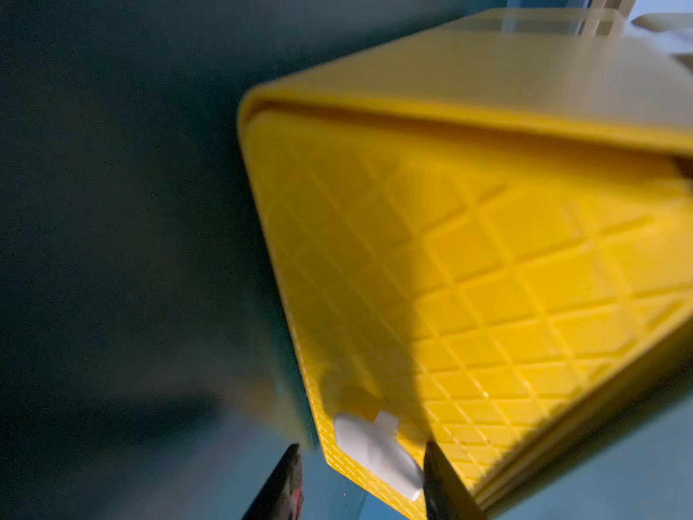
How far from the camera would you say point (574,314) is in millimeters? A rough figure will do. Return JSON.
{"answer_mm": 43}
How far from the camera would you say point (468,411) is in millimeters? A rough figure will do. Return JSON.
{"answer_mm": 67}
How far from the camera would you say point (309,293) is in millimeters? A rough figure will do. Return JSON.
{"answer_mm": 71}
